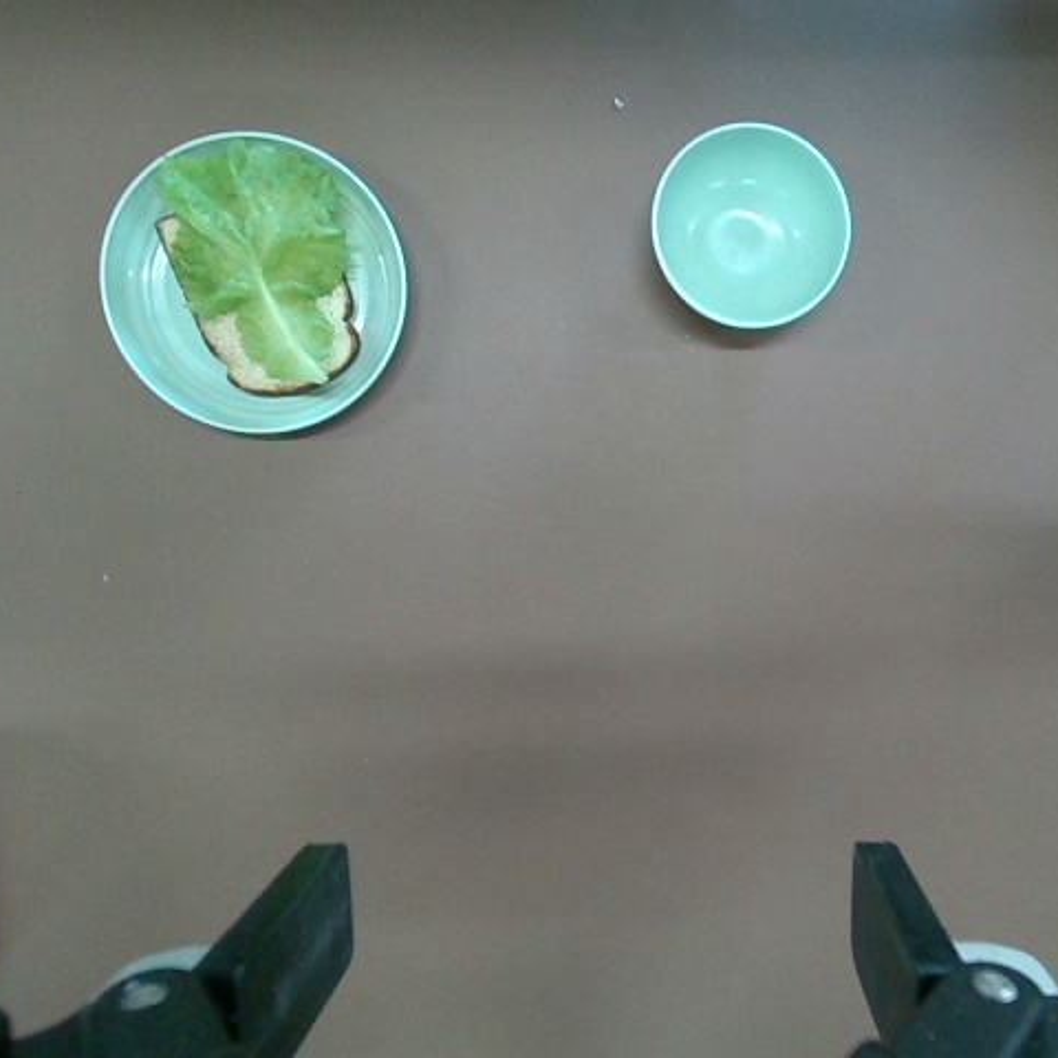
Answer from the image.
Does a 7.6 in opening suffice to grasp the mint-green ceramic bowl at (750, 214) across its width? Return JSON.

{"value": true}

